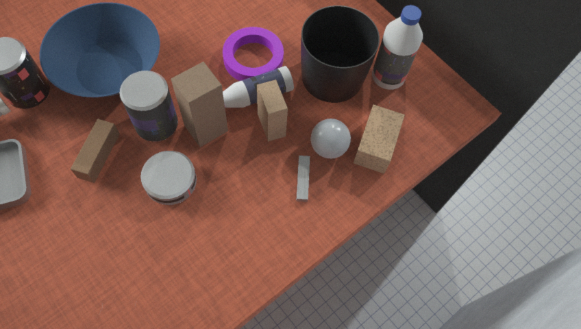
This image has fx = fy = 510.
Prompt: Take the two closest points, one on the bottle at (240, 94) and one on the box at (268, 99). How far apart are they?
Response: 1.3 cm

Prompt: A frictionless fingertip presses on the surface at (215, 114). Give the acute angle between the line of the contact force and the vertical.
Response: 90 degrees

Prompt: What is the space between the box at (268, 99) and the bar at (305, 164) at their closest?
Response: 4.8 cm

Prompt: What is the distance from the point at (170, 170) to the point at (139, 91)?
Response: 13.2 cm

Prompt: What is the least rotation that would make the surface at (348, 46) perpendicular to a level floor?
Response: 6 degrees

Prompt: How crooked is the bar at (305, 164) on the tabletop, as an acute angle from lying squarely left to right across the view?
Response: 87 degrees

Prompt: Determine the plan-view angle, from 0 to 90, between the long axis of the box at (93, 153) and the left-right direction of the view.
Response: 73 degrees

